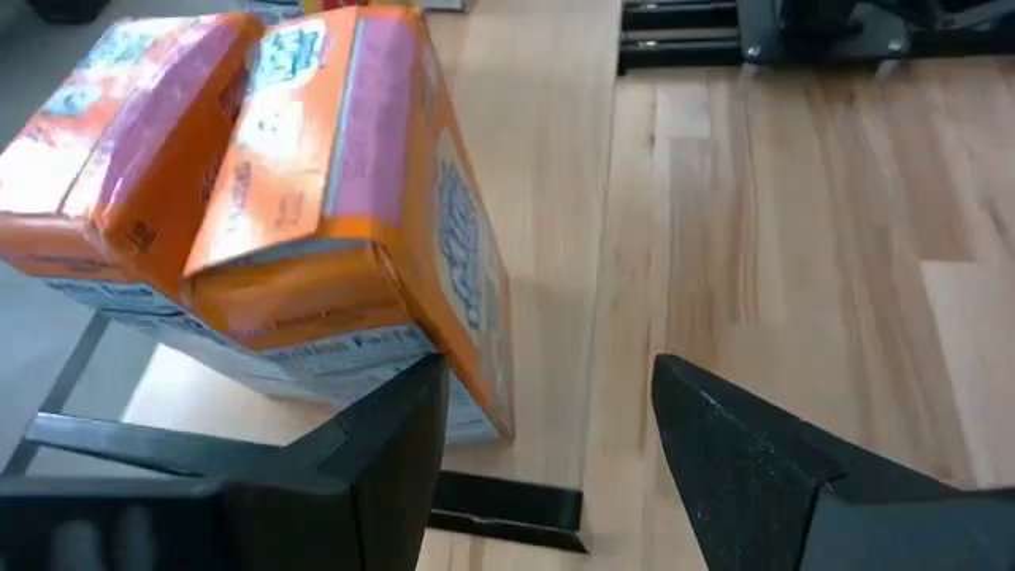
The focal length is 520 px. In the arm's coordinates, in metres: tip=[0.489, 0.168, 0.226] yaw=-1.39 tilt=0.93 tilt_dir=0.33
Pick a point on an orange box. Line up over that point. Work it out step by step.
Orange box: pixel (346, 276)
Going straight down, the gripper lands at: (589, 471)
Error right in the picture ~ -0.032 m
Error up in the picture ~ 0.008 m
Picture right, in the arm's axes = (cos(yaw), sin(yaw)) = (cos(-1.39), sin(-1.39)) = (0.180, -0.984)
Picture up, in the arm's axes = (-sin(yaw), cos(yaw)) = (0.984, 0.180)
Move = error right * picture right + error up * picture up = -0.032 * (0.180, -0.984) + 0.008 * (0.984, 0.180) = (0.002, 0.033) m
New position = tip + move = (0.489, 0.168) + (0.002, 0.033) = (0.491, 0.201) m
Distance to move = sqrt(0.002**2 + 0.033**2) = 0.033 m
Lined up before moving (within 0.02 m)? 0.033 >= 0.02, so no
